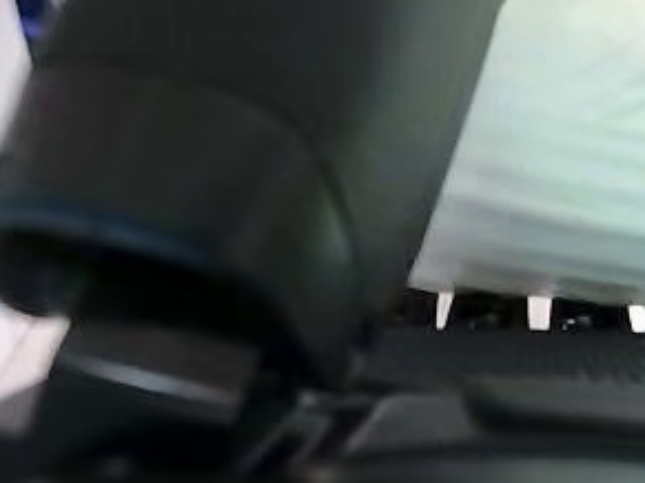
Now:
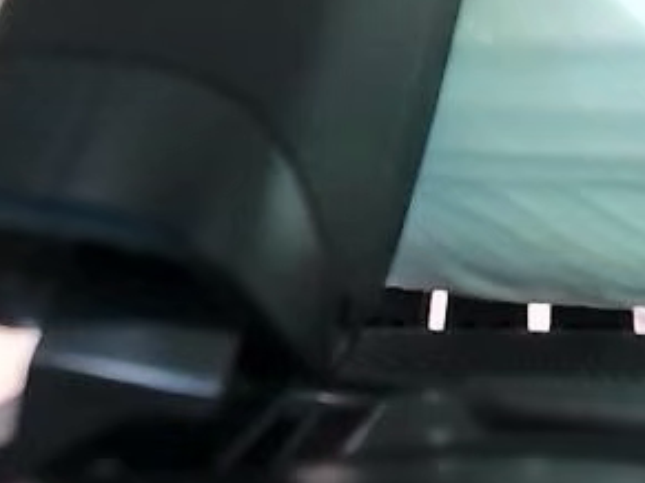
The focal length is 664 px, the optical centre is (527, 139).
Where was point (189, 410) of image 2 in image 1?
on the gripper
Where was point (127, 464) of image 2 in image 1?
on the gripper
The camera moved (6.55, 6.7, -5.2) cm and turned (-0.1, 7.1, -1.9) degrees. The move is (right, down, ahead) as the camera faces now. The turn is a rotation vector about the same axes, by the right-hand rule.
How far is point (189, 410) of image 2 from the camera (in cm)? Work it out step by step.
Match in image 1: it moves with the camera, so can't triangulate
Depth ≈ 4.8 cm
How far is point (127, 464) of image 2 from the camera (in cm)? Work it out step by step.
Match in image 1: it moves with the camera, so can't triangulate
Depth ≈ 5.0 cm
